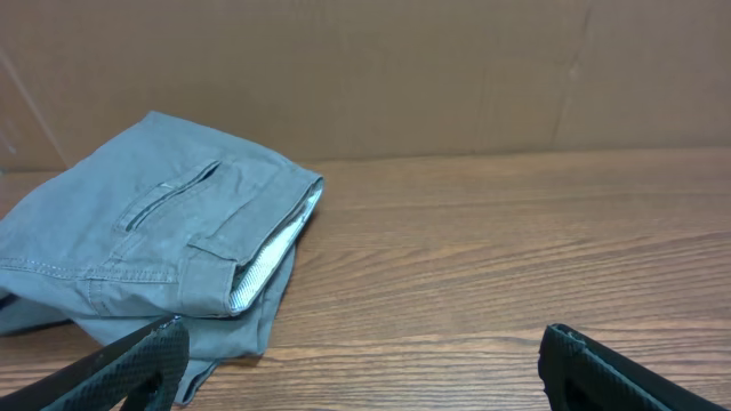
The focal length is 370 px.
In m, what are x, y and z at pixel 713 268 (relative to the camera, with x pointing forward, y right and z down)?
(0.372, 0.351, 0.063)

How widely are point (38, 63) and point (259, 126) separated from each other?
11.76 inches

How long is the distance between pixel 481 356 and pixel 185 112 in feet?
1.701

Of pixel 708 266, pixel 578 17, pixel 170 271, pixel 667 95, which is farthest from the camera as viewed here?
pixel 667 95

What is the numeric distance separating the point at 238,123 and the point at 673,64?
2.285 feet

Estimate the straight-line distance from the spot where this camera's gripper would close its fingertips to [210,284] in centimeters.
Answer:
20.9

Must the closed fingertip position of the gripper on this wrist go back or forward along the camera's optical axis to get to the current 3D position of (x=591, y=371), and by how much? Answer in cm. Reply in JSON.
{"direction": "back", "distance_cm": 2.0}

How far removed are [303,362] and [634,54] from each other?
0.655m

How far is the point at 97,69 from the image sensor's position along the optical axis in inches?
20.09

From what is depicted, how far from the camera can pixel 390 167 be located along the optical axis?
59.1 cm

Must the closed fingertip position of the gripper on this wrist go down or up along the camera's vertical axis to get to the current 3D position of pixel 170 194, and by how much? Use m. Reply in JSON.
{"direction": "up", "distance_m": 0.045}

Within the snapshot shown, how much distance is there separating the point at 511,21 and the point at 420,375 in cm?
49.4

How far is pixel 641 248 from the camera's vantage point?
40.4 cm

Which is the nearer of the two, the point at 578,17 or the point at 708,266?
the point at 708,266

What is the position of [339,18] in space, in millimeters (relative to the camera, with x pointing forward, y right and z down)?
(503, -37, -256)

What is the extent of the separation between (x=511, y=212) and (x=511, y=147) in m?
0.212

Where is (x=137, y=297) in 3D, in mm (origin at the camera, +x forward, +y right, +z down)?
(263, -164, 65)

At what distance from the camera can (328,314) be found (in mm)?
326

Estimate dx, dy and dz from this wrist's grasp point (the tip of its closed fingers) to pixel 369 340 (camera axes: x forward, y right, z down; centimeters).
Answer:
(20.5, 0.3, 7.5)

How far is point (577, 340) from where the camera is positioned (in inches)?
3.18

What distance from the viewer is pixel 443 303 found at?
33.5cm

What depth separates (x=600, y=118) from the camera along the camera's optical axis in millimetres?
625

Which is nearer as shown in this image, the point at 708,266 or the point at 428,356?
the point at 428,356

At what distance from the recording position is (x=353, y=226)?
44.5 centimetres

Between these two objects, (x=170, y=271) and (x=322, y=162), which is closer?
(x=170, y=271)

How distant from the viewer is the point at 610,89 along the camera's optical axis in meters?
0.599

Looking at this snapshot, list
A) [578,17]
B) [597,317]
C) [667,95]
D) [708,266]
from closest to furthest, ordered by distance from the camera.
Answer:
[597,317]
[708,266]
[578,17]
[667,95]
